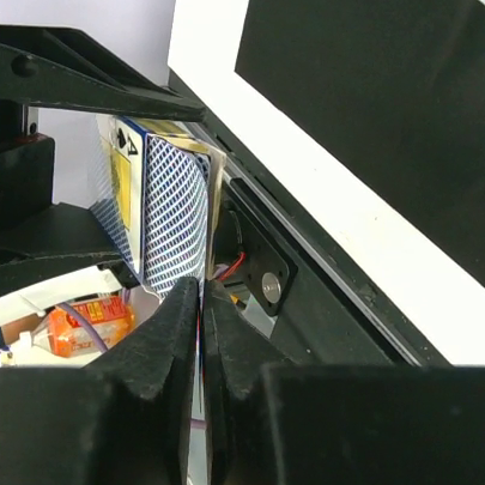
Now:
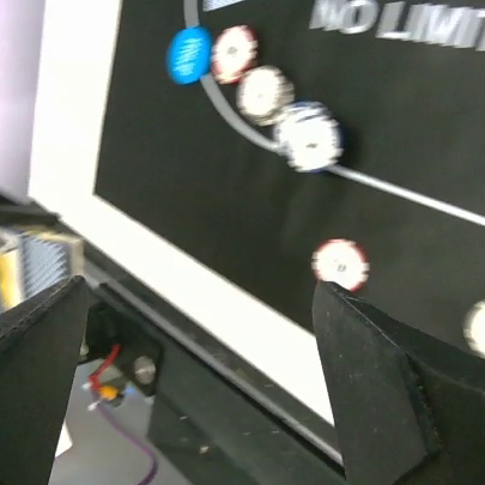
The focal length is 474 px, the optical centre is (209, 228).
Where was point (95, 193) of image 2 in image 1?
[237, 71]
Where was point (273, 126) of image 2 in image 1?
out of view
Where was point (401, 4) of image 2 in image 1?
out of view
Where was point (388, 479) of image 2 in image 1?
on the gripper
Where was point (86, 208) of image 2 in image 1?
[227, 87]
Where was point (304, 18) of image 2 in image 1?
out of view
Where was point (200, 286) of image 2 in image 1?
[356, 206]
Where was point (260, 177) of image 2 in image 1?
[482, 66]
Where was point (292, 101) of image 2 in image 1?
out of view
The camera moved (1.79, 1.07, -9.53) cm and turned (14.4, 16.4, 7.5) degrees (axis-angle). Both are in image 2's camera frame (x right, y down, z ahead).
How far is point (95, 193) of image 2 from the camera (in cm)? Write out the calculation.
In image 1: (237, 71)
Lens distortion: small
With the camera's turn undone = (237, 71) rotated by (-14.4, -16.4, -7.5) degrees = (88, 200)
Disparity in x = 88 − 95 = -7 px, too small to triangulate
Depth ≈ 57.9 cm
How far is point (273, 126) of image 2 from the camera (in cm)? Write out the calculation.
In image 1: out of view, so can't triangulate
Depth ≈ 38.1 cm
